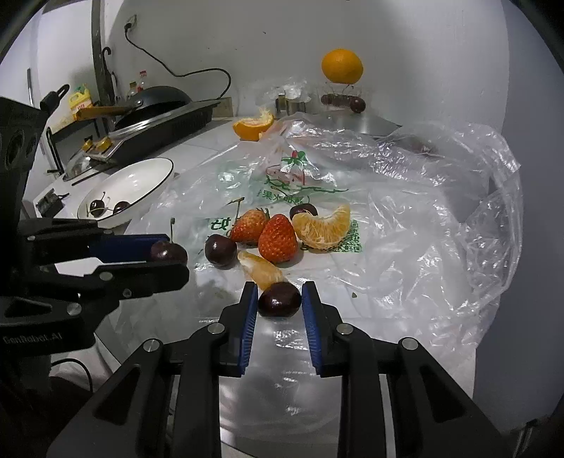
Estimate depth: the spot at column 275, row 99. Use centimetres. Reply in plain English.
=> Somewhere near 49.2 centimetres.
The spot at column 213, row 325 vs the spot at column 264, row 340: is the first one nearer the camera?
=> Yep
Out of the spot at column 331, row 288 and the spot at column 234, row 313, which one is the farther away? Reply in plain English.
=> The spot at column 331, row 288, by depth.
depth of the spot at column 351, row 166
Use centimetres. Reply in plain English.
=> Somewhere near 20.4 centimetres.
